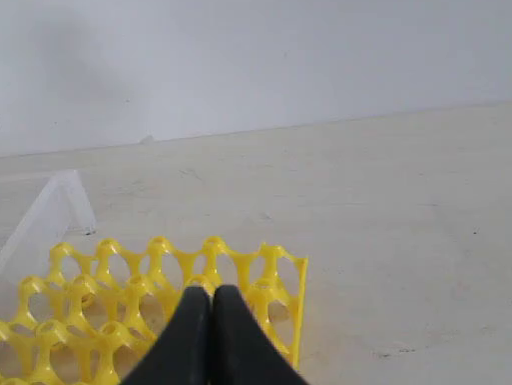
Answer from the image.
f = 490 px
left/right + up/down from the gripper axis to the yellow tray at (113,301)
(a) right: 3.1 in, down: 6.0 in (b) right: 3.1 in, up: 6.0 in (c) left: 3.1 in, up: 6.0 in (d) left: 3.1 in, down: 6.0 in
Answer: d
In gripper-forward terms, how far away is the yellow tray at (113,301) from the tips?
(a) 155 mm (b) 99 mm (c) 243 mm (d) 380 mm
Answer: c
